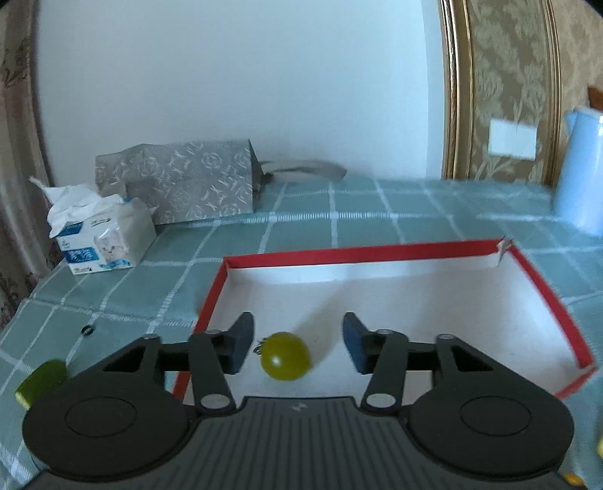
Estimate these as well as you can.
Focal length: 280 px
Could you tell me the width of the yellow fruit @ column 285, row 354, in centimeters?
The yellow fruit @ column 285, row 354: about 3.5 cm.
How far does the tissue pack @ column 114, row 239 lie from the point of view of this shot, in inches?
It's 12.4 in away.
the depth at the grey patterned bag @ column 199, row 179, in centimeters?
Around 42.3 cm.
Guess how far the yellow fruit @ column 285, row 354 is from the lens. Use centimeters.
The yellow fruit @ column 285, row 354 sits about 18.2 cm away.
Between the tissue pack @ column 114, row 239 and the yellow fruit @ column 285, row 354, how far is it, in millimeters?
Roughly 283 mm in a straight line.
